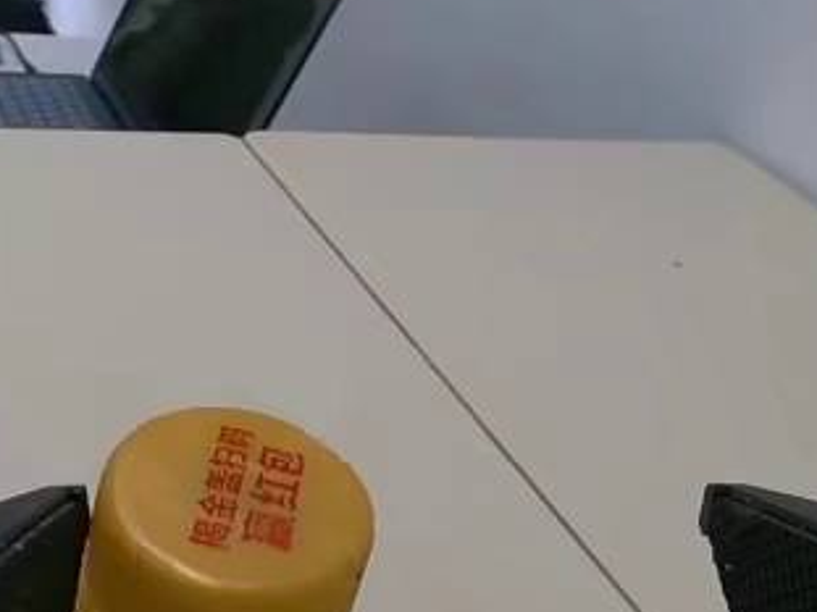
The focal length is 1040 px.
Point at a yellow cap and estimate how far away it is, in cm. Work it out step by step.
Position in the image: (232, 531)
Edges: (91, 531), (349, 611)
Size in the image = √((349 - 91)² + (611 - 531)²) = 270 px
Real size ≈ 2.6 cm
Distance from the camera = focal length · real size / size in the image = 1040 · 2.6 / 270 = 10.0 cm
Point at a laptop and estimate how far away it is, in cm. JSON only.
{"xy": [232, 1], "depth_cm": 88.2}
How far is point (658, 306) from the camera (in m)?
0.52
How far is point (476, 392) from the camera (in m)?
0.42
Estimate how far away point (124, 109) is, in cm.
97.0
